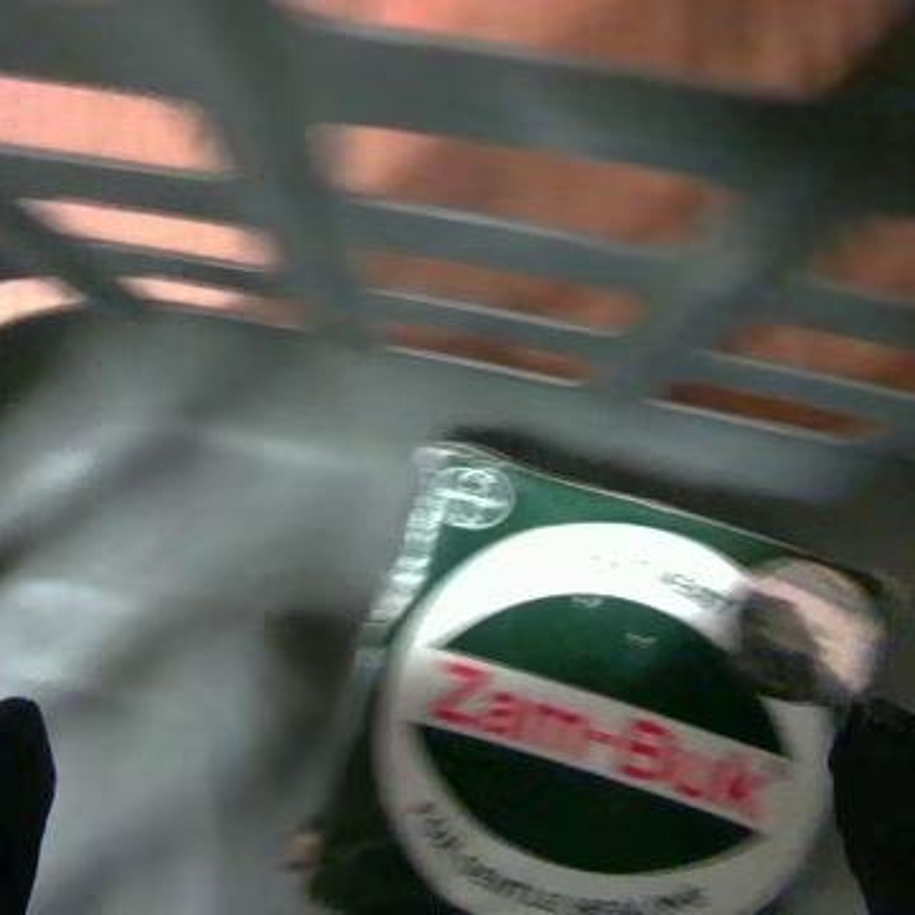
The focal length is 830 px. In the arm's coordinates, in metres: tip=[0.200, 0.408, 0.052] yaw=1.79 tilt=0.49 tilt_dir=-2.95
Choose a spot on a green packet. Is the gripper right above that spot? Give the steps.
Green packet: pixel (616, 657)
Where the gripper would land: (424, 726)
Gap right in the picture: about 0.025 m
Gap up in the picture: about 0.009 m
Picture right, in the arm's axes = (cos(yaw), sin(yaw)) = (cos(1.79), sin(1.79)) = (-0.217, 0.976)
Picture up, in the arm's axes = (-sin(yaw), cos(yaw)) = (-0.976, -0.217)
Move = gap right * picture right + gap up * picture up = 0.025 * (-0.217, 0.976) + 0.009 * (-0.976, -0.217) = (-0.014, 0.022) m
Goal = tip + move = (0.200, 0.408) + (-0.014, 0.022) = (0.186, 0.430) m
Distance to move = sqrt((-0.014)^2 + 0.022^2) = 0.026 m
Lined up (within 0.02 m)? 0.026 >= 0.02, so no
